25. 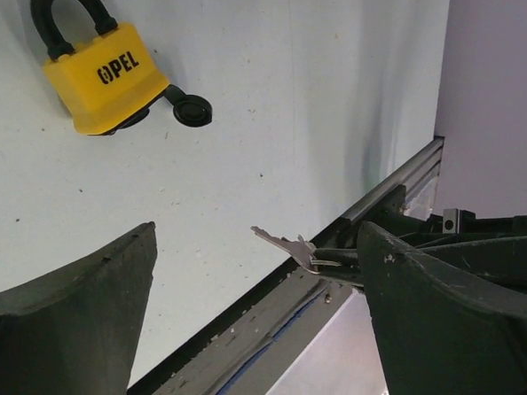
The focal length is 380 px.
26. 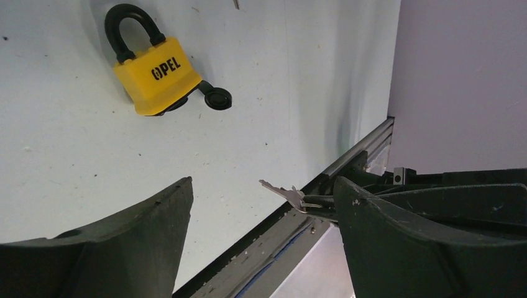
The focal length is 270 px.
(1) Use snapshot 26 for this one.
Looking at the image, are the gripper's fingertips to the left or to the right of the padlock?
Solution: Right.
